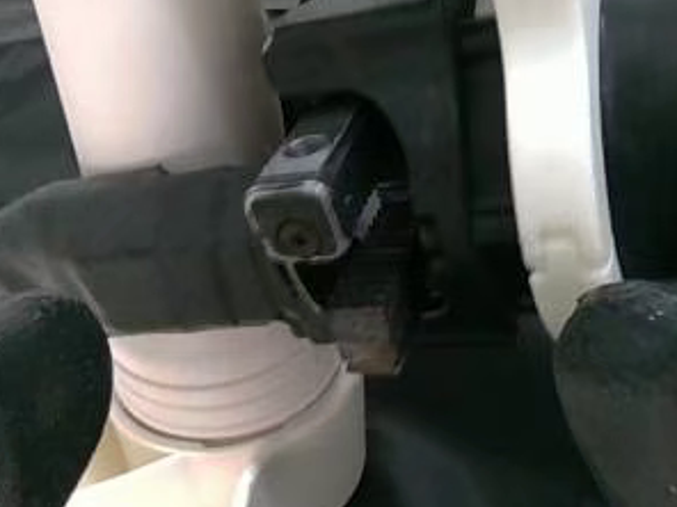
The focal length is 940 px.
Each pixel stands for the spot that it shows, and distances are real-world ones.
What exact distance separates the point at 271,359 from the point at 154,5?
72 millimetres

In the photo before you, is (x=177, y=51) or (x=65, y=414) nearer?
(x=65, y=414)

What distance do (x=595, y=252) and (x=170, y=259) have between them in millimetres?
65

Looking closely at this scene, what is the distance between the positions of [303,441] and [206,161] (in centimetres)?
6.5

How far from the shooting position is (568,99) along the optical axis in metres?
0.109

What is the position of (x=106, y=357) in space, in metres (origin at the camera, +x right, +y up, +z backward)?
(-0.026, -0.012, -0.103)

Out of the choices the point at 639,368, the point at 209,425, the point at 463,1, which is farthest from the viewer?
the point at 209,425

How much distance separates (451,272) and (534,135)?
0.027m

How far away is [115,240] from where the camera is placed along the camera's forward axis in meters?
0.150

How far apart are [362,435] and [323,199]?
4.37 inches

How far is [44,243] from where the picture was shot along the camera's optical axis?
0.160 meters

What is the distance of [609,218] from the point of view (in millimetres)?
121

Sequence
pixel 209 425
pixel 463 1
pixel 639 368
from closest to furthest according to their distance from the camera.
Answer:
pixel 639 368
pixel 463 1
pixel 209 425

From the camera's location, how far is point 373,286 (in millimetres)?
128

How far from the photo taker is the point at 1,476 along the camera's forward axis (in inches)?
2.70

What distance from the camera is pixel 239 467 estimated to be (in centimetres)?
19.1

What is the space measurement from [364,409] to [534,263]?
118mm

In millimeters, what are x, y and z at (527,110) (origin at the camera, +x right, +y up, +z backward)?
(21, 16, -110)

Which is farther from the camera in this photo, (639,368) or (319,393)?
(319,393)

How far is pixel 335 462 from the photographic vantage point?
0.662ft

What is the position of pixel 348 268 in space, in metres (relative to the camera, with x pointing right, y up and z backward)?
(0.001, -0.002, -0.131)

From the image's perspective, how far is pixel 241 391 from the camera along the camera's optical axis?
0.613 feet

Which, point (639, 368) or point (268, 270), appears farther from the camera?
point (268, 270)
